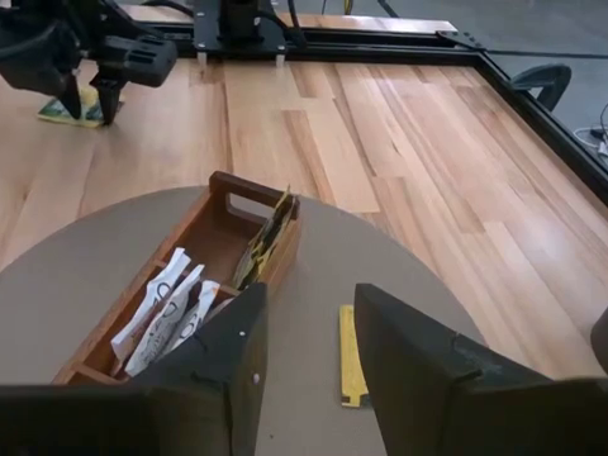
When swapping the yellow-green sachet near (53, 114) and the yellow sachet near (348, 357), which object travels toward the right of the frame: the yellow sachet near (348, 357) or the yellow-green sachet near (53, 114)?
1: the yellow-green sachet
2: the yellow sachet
1

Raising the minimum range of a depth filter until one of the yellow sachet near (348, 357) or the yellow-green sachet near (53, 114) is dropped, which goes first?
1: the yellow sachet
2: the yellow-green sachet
1

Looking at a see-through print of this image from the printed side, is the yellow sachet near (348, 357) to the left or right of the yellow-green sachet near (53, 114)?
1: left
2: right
2

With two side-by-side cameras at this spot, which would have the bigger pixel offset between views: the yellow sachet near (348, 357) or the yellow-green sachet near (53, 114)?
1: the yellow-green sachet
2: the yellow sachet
2

